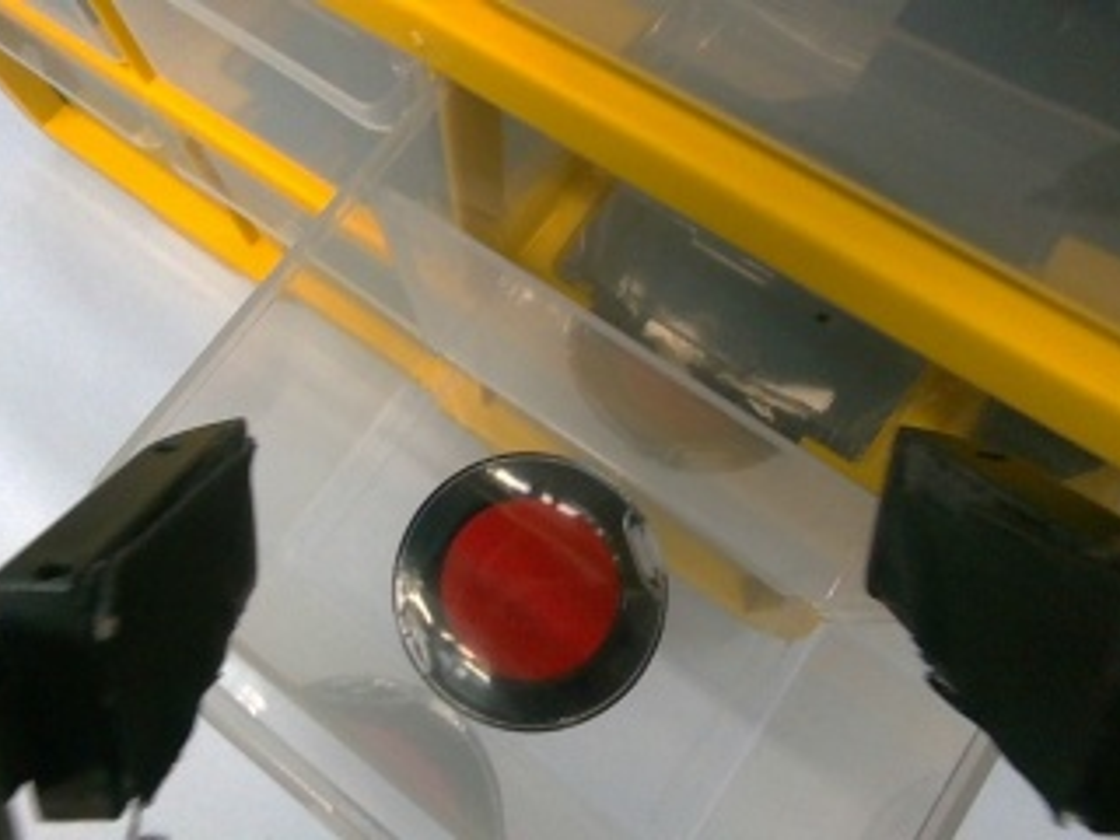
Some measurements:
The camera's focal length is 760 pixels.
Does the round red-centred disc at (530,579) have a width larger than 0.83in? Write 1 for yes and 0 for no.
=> 1
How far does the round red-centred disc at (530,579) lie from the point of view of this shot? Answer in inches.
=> Estimated at 6.7in.
